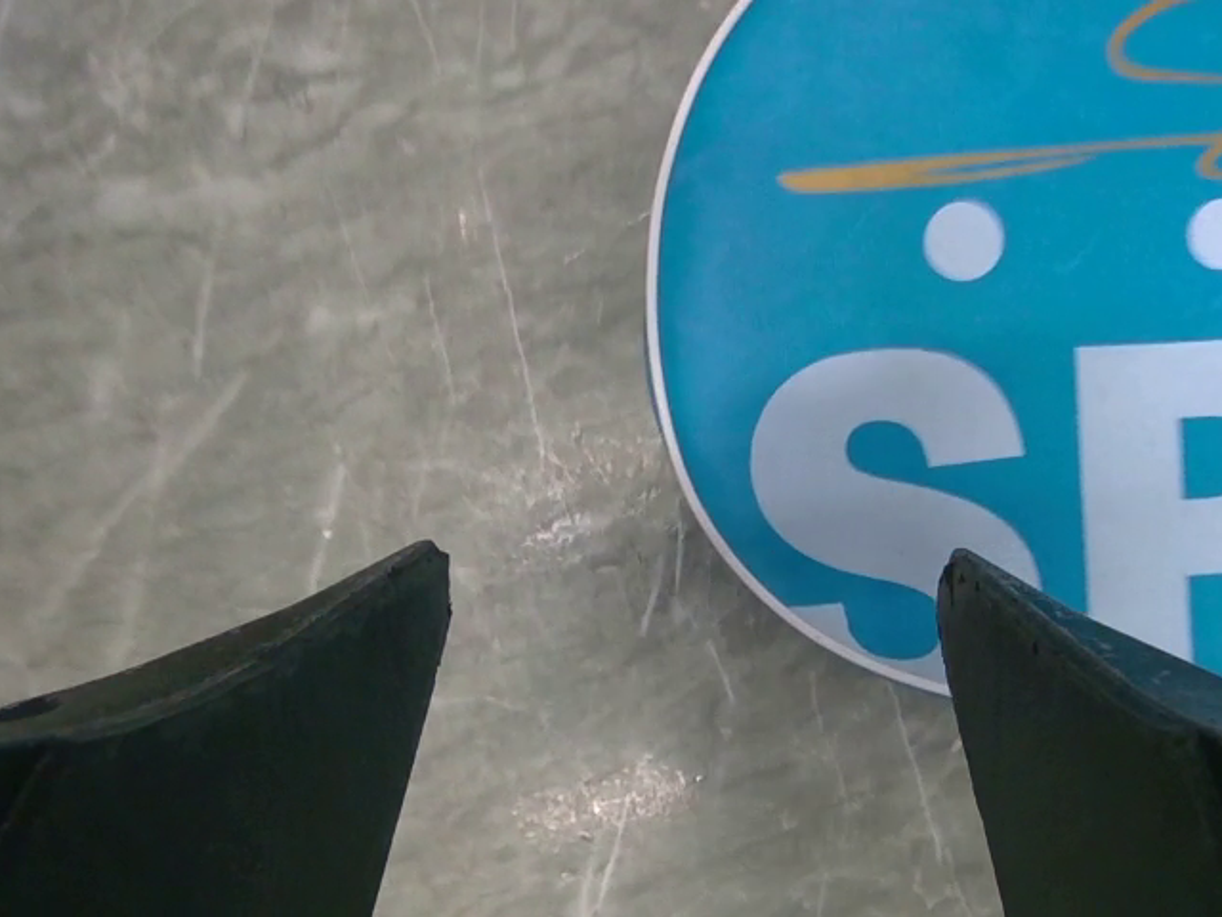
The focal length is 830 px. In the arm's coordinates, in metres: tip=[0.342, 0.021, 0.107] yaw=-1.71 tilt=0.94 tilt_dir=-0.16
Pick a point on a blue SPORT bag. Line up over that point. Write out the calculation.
Blue SPORT bag: pixel (1104, 383)
Spot straight below the gripper: (701, 539)
Error right in the picture ≈ 0.108 m
Error up in the picture ≈ 0.043 m
Picture right, in the arm's axes = (cos(yaw), sin(yaw)) = (cos(-1.71), sin(-1.71)) = (-0.139, -0.990)
Picture up, in the arm's axes = (-sin(yaw), cos(yaw)) = (0.990, -0.139)
Move = error right * picture right + error up * picture up = 0.108 * (-0.139, -0.990) + 0.043 * (0.990, -0.139) = (0.028, -0.113) m
Goal = tip + move = (0.342, 0.021) + (0.028, -0.113) = (0.370, -0.092) m
Length of the move = sqrt(0.028^2 + (-0.113)^2) = 0.116 m
Lined up to begin with (within 0.02 m)? 0.116 >= 0.02, so no
